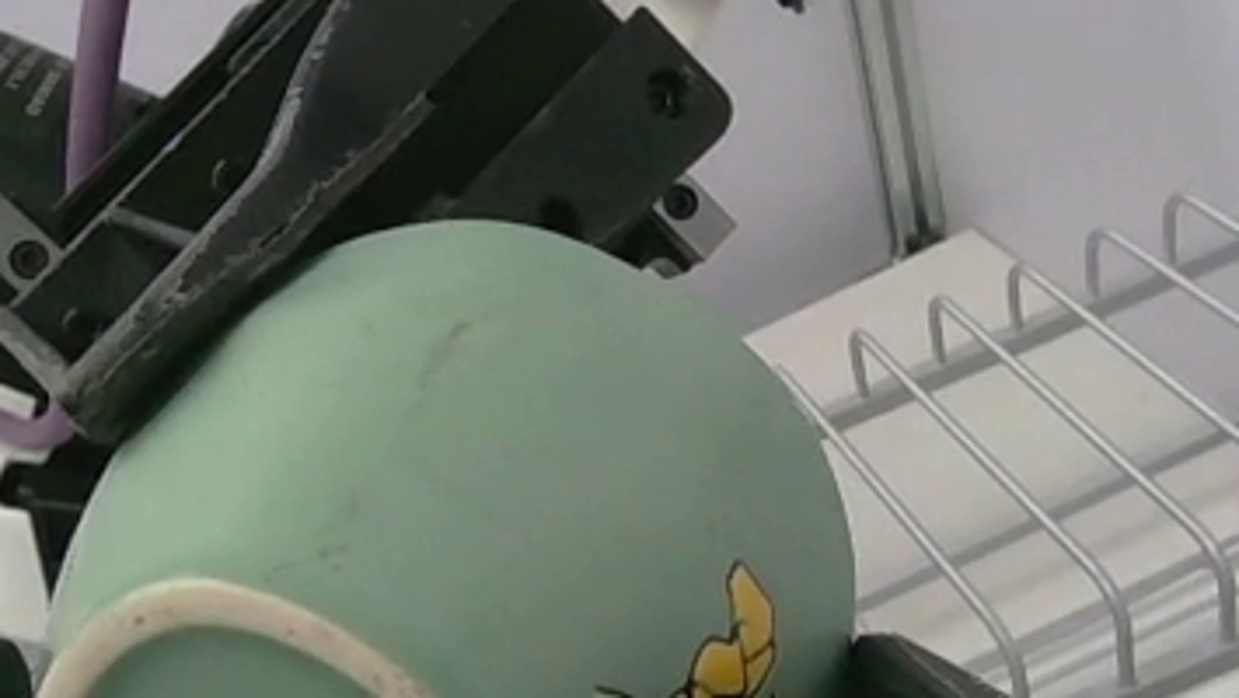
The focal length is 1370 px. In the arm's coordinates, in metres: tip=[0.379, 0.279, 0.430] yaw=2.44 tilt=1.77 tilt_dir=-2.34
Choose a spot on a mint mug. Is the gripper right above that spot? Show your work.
Mint mug: at (441, 696)
Going straight down, the gripper lands: below the picture
Error right in the picture ≈ 0.011 m
Error up in the picture ≈ -0.036 m (measured in the arm's xy plane; from this camera angle, the point appears above the landing spot)
Picture right, in the arm's axes = (cos(yaw), sin(yaw)) = (cos(2.44), sin(2.44)) = (-0.764, 0.645)
Picture up, in the arm's axes = (-sin(yaw), cos(yaw)) = (-0.645, -0.764)
Move = error right * picture right + error up * picture up = 0.011 * (-0.764, 0.645) + (-0.036) * (-0.645, -0.764) = (0.015, 0.035) m
Goal = tip + move = (0.379, 0.279) + (0.015, 0.035) = (0.394, 0.314) m
Distance to move = sqrt(0.015^2 + 0.035^2) = 0.038 m
Lined up (within 0.02 m)? 0.038 >= 0.02, so no
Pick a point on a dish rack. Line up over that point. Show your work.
Dish rack: at (1223, 570)
Going straight down, the gripper lands: below the picture
Error right in the picture ≈ 0.156 m
Error up in the picture ≈ 0.154 m
Picture right, in the arm's axes = (cos(yaw), sin(yaw)) = (cos(2.44), sin(2.44)) = (-0.764, 0.645)
Picture up, in the arm's axes = (-sin(yaw), cos(yaw)) = (-0.645, -0.764)
Move = error right * picture right + error up * picture up = 0.156 * (-0.764, 0.645) + 0.154 * (-0.645, -0.764) = (-0.219, -0.017) m
Goal = tip + move = (0.379, 0.279) + (-0.219, -0.017) = (0.160, 0.262) m
Distance to move = sqrt((-0.219)^2 + (-0.017)^2) = 0.220 m
Lined up before moving (within 0.02 m)? 0.220 >= 0.02, so no
